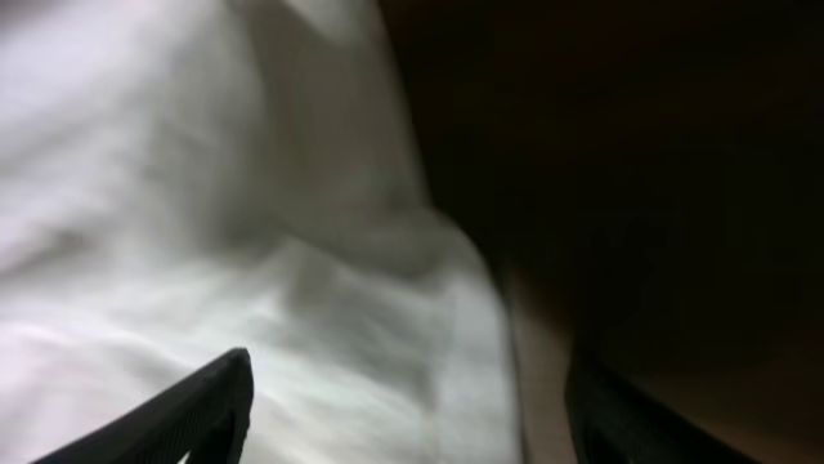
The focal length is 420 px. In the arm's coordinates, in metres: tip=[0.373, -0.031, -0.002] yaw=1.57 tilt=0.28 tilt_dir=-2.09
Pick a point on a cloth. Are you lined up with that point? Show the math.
Cloth: at (219, 223)
Where the gripper would land: (418, 355)
Gap right in the image ≈ -0.054 m
Gap up in the image ≈ 0.030 m
Image right, in the arm's axes = (cos(yaw), sin(yaw)) = (cos(1.57), sin(1.57)) = (0.001, 1.000)
Image up, in the arm's axes = (-sin(yaw), cos(yaw)) = (-1.000, 0.001)
Move = gap right * image right + gap up * image up = -0.054 * (0.001, 1.000) + 0.030 * (-1.000, 0.001) = (-0.030, -0.054) m
Goal = tip + move = (0.373, -0.031) + (-0.030, -0.054) = (0.343, -0.085) m
Distance to move = sqrt((-0.030)^2 + (-0.054)^2) = 0.062 m
Lined up (within 0.02 m)? 0.062 >= 0.02, so no
